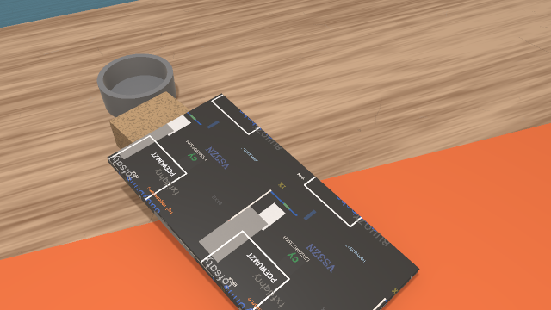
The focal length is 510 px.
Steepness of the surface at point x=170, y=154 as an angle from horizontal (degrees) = 8
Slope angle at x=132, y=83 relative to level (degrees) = 0
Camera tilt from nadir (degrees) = 44
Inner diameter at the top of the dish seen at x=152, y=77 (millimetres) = 48
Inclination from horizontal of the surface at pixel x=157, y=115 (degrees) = 0
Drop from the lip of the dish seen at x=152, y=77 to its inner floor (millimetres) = 18
